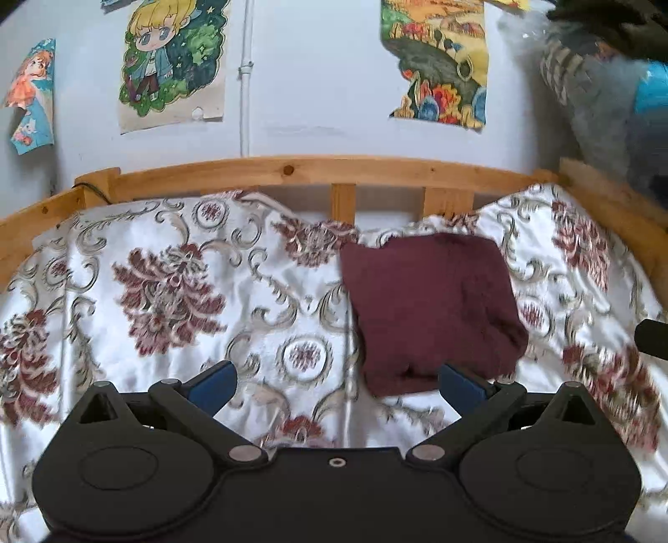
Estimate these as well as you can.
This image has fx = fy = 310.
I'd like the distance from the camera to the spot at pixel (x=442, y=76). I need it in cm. about 54.6 cm
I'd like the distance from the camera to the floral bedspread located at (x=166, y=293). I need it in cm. about 36.6 cm
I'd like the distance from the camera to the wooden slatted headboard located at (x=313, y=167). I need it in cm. about 55.9 cm
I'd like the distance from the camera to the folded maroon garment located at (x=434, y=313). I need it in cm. about 39.8 cm
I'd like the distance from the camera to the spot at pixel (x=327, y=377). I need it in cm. about 33.3 cm
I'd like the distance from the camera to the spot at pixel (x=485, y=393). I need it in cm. about 9.5 cm
